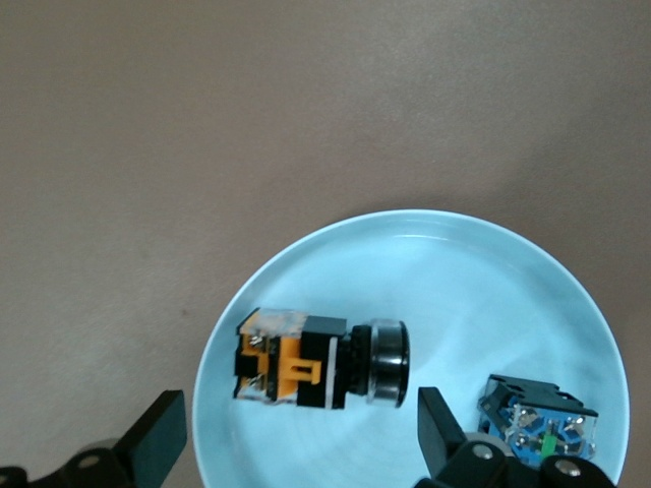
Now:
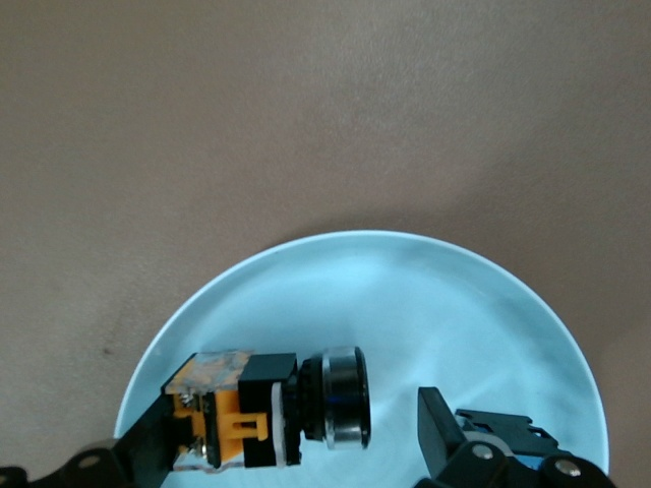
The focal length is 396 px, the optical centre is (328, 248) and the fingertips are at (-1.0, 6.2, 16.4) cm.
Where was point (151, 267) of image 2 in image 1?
[225, 240]
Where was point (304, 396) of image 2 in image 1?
[354, 353]
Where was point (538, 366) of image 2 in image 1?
[567, 338]
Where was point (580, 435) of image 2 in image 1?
[603, 399]
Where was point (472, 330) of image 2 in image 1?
[507, 304]
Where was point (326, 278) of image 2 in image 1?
[376, 252]
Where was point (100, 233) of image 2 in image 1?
[183, 210]
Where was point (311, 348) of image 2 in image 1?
[360, 316]
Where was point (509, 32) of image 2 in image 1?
[547, 37]
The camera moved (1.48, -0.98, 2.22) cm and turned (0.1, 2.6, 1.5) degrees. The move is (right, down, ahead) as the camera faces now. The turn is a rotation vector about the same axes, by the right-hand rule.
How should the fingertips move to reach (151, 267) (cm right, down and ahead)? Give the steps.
Match in image 1: (225, 240)
Lens distortion: small
Corrected for the turn = (225, 240) rotated by (-0.1, -2.6, -1.5) degrees = (205, 244)
Parallax in x = 205 - 151 = 54 px
Pixels from centre = 205 - 328 = -123 px
Depth = (focal length * move right - pixels from centre * move ahead) / parallax = (396 * 1.48 - (-123) * 2.22) / 54 = (586.08 - (-273.06)) / 54 = 859.14 / 54 = 15.9 cm
Right of the camera = (x - centre x) * depth / focal length = (151 - 328) * 15.9 / 396 = -7.1 cm
Down from the camera = (y - centre y) * depth / focal length = (267 - 248) * 15.9 / 396 = 0.8 cm
Offset = (right, down, depth) - fingertips = (-7.1, 0.8, 15.9) - (-1.0, 6.2, 16.4) = (-6.1, -5.4, -0.5) cm
Between the fingers? no
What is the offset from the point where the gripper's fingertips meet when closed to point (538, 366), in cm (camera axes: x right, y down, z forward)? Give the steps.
Match in image 1: (567, 338)
Lens distortion: small
Corrected for the turn = (567, 338) rotated by (-0.1, -2.6, -1.5) degrees = (545, 330)
Parallax in y = 330 - 366 = -36 px
Pixels from centre = 330 - 248 = 82 px
Depth = (focal length * move down - pixels from centre * move ahead) / parallax = (396 * (-0.98) - 82 * 2.22) / (-36) = (-388.08 - 182.04) / (-36) = -570.12 / (-36) = 15.8 cm
Right of the camera ≈ 8.5 cm
Down from the camera ≈ 4.8 cm
Offset = (right, down, depth) - fingertips = (8.5, 4.8, 15.8) - (-1.0, 6.2, 16.4) = (9.5, -1.4, -0.6) cm
Between the fingers? no
